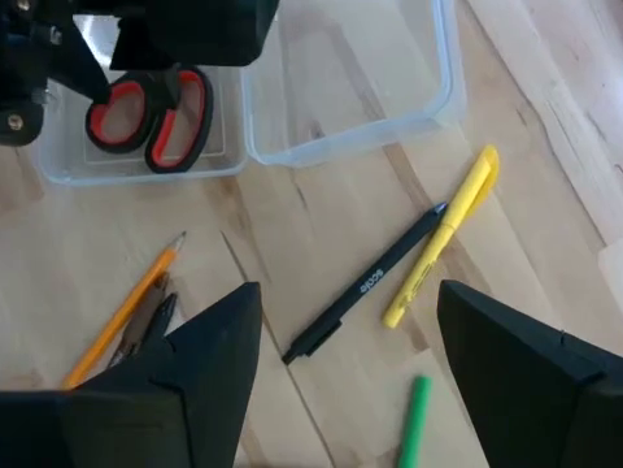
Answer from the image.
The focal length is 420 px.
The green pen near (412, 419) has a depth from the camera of 263 mm.
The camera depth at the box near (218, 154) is 274 mm.
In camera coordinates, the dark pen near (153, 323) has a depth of 257 mm.
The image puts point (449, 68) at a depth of 293 mm.
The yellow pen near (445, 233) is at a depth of 272 mm.
